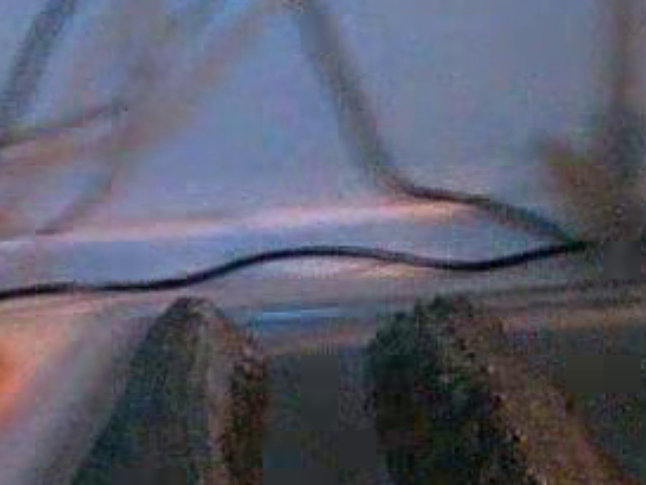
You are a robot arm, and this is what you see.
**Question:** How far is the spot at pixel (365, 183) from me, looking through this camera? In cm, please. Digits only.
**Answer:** 53.2

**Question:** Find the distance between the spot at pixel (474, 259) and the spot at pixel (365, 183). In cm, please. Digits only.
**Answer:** 7.2

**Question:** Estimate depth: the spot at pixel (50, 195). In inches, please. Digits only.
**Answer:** 21.1

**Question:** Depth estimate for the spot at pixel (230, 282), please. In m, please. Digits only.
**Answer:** 0.526

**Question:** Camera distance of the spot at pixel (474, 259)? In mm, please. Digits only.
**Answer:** 525

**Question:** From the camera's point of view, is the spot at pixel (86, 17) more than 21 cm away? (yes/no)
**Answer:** Yes

